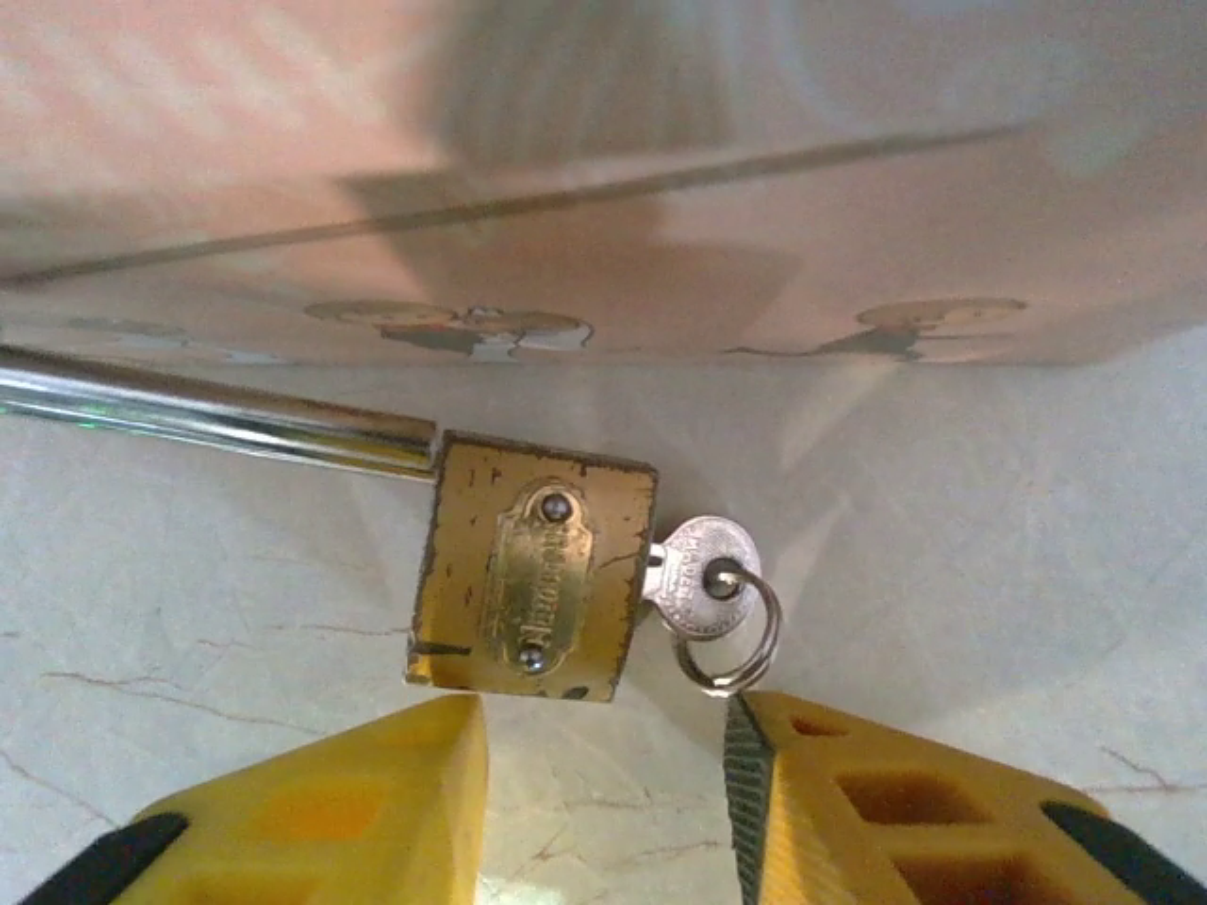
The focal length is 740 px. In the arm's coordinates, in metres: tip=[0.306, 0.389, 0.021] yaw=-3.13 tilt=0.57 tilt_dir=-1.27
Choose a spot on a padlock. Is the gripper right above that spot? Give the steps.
Padlock: pixel (529, 566)
Where the gripper would land: (614, 722)
Gap right in the picture: about -0.006 m
Gap up in the picture: about 0.021 m
Picture right, in the arm's axes = (cos(yaw), sin(yaw)) = (cos(-3.13), sin(-3.13)) = (-1.000, -0.012)
Picture up, in the arm's axes = (-sin(yaw), cos(yaw)) = (0.012, -1.000)
Move = gap right * picture right + gap up * picture up = -0.006 * (-1.000, -0.012) + 0.021 * (0.012, -1.000) = (0.006, -0.021) m
Goal = tip + move = (0.306, 0.389) + (0.006, -0.021) = (0.312, 0.368) m
Length of the move = sqrt(0.006^2 + (-0.021)^2) = 0.022 m
Lined up (within 0.02 m)? 0.022 >= 0.02, so no
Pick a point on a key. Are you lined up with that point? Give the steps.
Key: pixel (696, 564)
Where the gripper would land: (614, 722)
Gap right in the picture: about 0.012 m
Gap up in the picture: about 0.021 m
Picture right, in the arm's axes = (cos(yaw), sin(yaw)) = (cos(-3.13), sin(-3.13)) = (-1.000, -0.012)
Picture up, in the arm's axes = (-sin(yaw), cos(yaw)) = (0.012, -1.000)
Move = gap right * picture right + gap up * picture up = 0.012 * (-1.000, -0.012) + 0.021 * (0.012, -1.000) = (-0.012, -0.021) m
Goal = tip + move = (0.306, 0.389) + (-0.012, -0.021) = (0.294, 0.368) m
Length of the move = sqrt((-0.012)^2 + (-0.021)^2) = 0.024 m
Lined up (within 0.02 m)? 0.024 >= 0.02, so no
